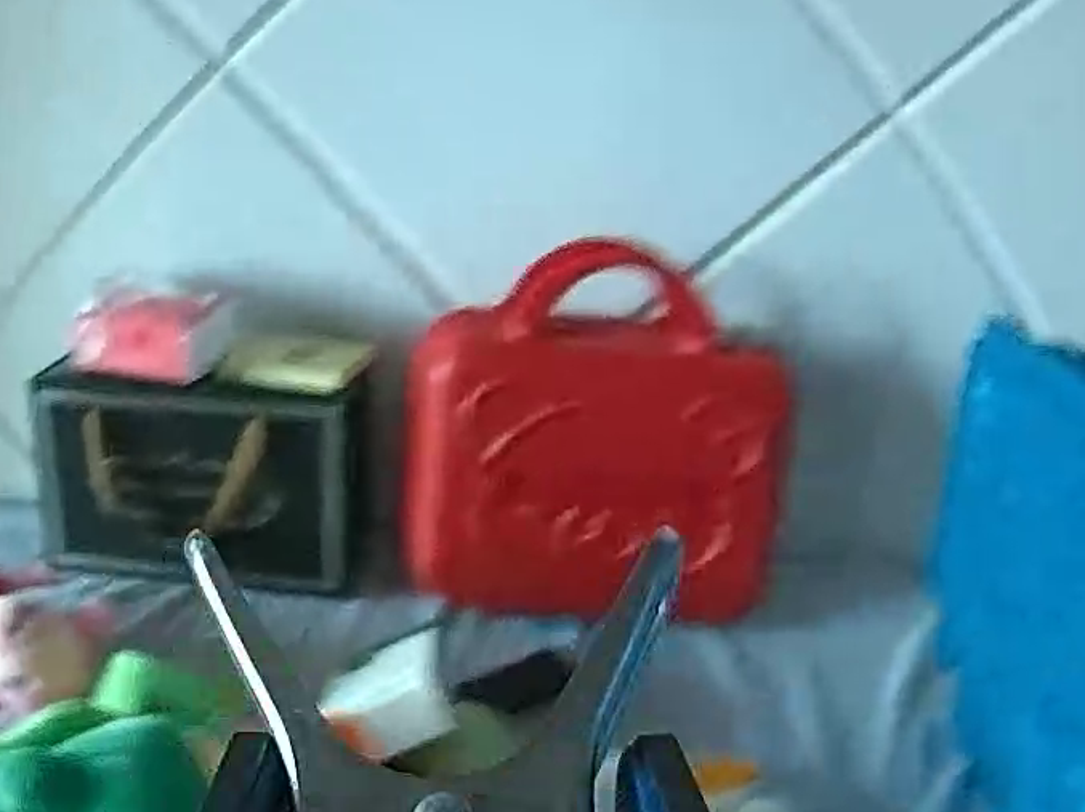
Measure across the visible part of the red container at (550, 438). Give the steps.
Physical size ≈ 28.4 cm
Edge pixels: (408, 419), (784, 435)
Size in the image = √((784 − 408)² + (435 − 419)²) = 376 px
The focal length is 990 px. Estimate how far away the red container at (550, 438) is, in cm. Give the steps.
Distance = focal length × physical size ÷ size in the image = 990 × 28.4 ÷ 376 = 74.8 cm
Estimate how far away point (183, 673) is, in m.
0.577
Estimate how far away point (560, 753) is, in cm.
11.4
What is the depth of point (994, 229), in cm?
79.9
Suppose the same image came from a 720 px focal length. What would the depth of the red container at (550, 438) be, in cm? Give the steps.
Distance = focal length × physical size ÷ size in the image = 720 × 28.4 ÷ 376 = 54.4 cm
